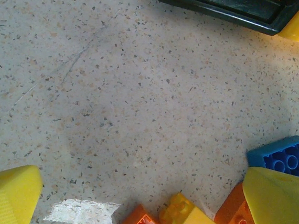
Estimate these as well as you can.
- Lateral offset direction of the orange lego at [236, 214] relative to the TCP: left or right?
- Right
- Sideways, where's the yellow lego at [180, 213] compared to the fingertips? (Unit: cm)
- 3.2 centimeters to the right
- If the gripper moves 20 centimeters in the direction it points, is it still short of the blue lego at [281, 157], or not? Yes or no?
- No
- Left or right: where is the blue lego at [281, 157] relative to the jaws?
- Right
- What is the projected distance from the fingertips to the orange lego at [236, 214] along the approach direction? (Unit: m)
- 0.049 meters
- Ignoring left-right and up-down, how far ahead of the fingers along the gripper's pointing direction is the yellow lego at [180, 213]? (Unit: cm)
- 3.8 centimeters
